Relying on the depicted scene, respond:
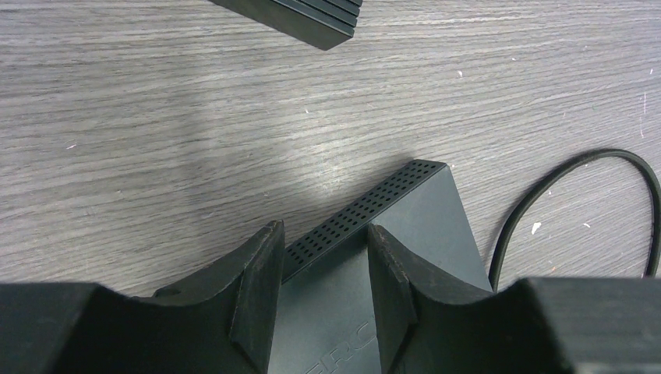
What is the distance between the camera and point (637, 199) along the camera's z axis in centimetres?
29.9

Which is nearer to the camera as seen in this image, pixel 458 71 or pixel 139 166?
pixel 139 166

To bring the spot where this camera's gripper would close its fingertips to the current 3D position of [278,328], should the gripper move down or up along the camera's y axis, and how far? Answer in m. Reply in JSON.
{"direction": "down", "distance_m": 0.040}

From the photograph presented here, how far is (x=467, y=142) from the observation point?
0.20 m

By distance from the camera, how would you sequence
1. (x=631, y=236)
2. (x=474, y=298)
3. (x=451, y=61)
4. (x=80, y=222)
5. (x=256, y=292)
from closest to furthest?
(x=474, y=298), (x=256, y=292), (x=80, y=222), (x=451, y=61), (x=631, y=236)

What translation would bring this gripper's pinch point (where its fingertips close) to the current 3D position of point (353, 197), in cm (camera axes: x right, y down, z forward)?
(1.4, -1.4, 2.4)

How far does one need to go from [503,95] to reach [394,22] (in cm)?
8.8

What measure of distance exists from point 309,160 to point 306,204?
0.070 feet

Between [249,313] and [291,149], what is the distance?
8.6cm

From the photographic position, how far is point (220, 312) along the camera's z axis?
0.208ft

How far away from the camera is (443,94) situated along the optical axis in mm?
187

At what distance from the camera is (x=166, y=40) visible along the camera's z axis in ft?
0.42

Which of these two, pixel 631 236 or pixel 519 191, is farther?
pixel 631 236

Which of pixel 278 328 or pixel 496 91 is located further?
pixel 496 91

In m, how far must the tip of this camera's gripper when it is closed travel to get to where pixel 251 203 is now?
0.04

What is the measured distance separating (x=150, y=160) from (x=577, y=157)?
11.16 inches

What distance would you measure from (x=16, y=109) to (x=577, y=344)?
0.16 m

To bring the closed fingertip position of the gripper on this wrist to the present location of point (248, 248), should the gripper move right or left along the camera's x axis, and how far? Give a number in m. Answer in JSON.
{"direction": "left", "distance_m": 0.024}

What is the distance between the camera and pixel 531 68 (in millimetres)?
214

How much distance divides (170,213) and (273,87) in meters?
0.07

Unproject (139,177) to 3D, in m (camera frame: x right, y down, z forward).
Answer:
(-0.074, -0.005, 0.131)

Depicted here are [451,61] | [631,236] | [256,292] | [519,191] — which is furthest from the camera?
[631,236]

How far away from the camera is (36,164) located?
11.7cm

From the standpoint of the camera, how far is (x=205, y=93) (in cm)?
13.6

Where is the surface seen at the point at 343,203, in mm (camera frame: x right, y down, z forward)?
(7, 7, 172)

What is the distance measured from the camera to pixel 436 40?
179 mm

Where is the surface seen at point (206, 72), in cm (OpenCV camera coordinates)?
(-5.0, -4.7, 13.5)
